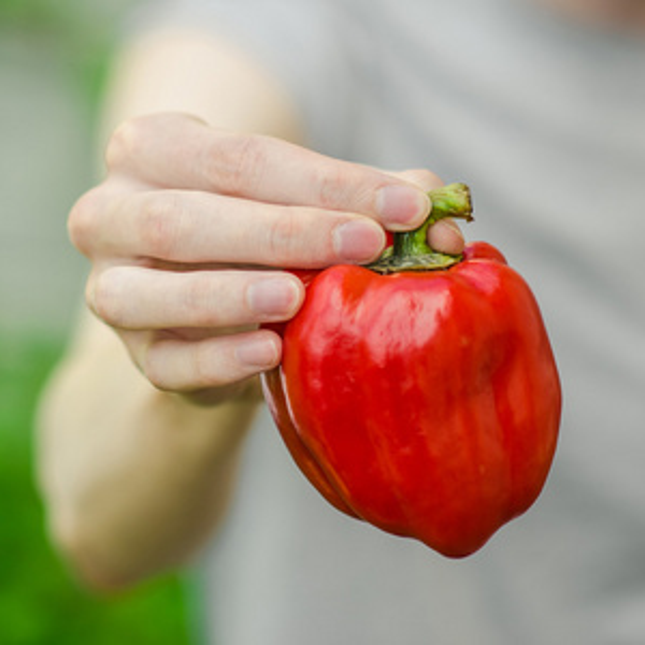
Depth comparison of the spot at pixel (424, 228) and the spot at pixel (78, 418): the farther is the spot at pixel (78, 418).
The red bell pepper located at (422, 388) and the pepper stem located at (418, 237) are 4.2 cm apart.
In this photo, of the spot at pixel (366, 357) and the spot at pixel (600, 510), the one closer to the camera is the spot at pixel (366, 357).
The camera is separated from the pepper stem located at (418, 237) by 43.6 cm.
Straight-line distance, the spot at pixel (78, 418) to the spot at pixel (366, 357): 19.1 cm.
The depth of the red bell pepper located at (422, 388) is 42.1 cm.
